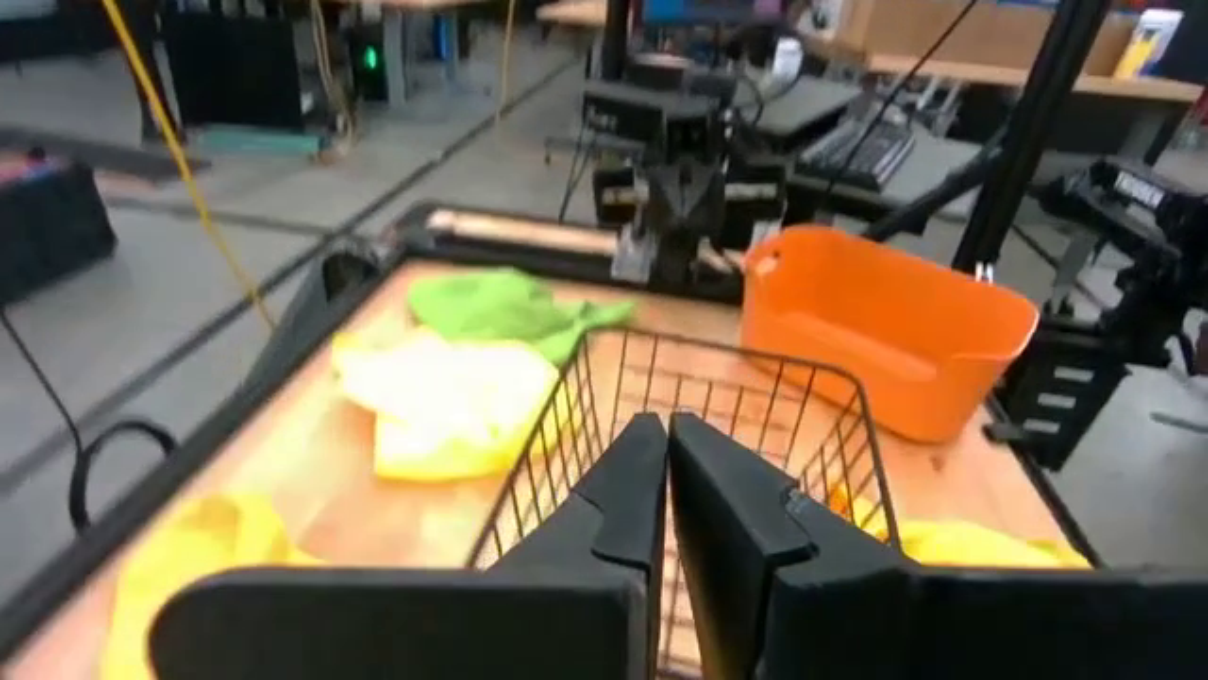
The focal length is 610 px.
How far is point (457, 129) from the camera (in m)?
5.233
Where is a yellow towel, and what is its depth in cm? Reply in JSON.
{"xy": [219, 535], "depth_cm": 40.9}
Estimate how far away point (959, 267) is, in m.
0.784
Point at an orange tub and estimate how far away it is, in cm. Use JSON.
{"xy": [854, 305], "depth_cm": 78.5}
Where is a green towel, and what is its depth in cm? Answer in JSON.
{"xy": [484, 305], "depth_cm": 69.6}
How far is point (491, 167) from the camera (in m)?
4.432
